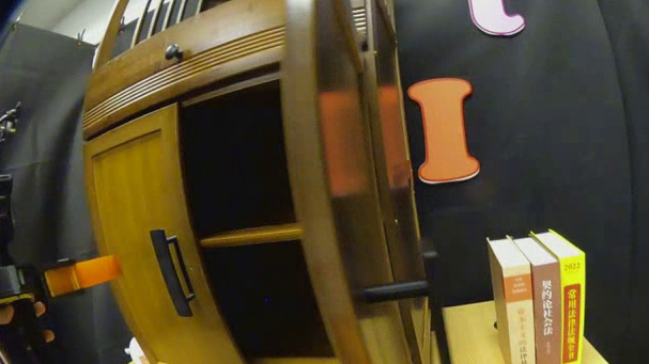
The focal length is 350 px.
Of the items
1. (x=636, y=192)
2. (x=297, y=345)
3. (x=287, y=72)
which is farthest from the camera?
(x=636, y=192)

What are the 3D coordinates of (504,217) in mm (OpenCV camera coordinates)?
(522, 116, 894)

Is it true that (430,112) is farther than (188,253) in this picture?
Yes

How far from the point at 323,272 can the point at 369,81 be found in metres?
0.337

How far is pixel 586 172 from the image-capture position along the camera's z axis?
80.2 cm

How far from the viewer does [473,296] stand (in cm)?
93.7

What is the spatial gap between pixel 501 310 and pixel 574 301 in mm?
146

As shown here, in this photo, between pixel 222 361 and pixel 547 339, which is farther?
pixel 222 361

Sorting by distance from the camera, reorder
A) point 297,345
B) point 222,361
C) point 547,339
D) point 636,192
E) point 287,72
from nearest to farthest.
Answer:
point 287,72, point 547,339, point 222,361, point 297,345, point 636,192

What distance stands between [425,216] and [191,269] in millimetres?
686

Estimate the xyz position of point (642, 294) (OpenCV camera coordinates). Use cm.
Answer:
(99.1, 41.5, 68.4)

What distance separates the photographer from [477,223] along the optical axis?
919mm

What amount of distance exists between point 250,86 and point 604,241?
1080 mm

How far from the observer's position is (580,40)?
792 mm

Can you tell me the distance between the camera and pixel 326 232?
0.119m

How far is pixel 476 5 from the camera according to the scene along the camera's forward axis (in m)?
0.878

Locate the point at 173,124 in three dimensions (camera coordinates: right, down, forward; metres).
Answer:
(-0.240, -0.100, 0.485)

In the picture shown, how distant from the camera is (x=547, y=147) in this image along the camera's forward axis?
0.841m

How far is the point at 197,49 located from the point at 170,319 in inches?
19.62

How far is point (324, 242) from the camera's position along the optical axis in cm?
11.9

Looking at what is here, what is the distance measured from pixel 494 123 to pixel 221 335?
91.1 centimetres

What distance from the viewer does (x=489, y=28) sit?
875 millimetres
